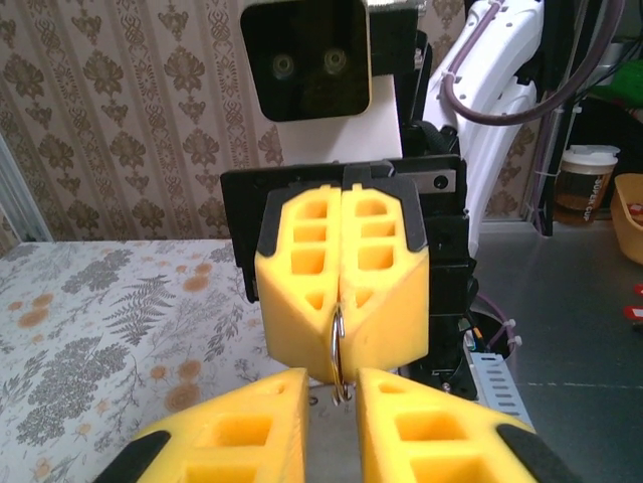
Q: what length is the cup
(Unit: cm)
A: 14.2 cm
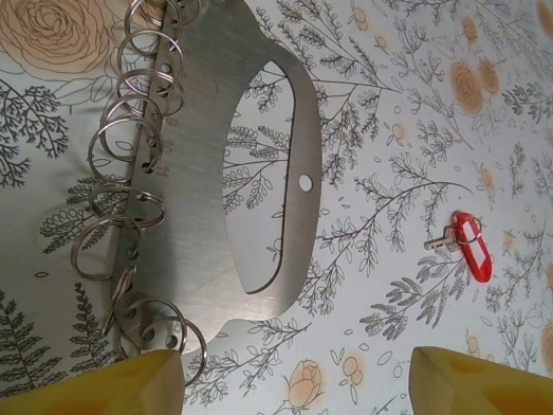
Q: what length is the curved cut-out at column 259, row 136
(Unit: cm)
A: 10.0 cm
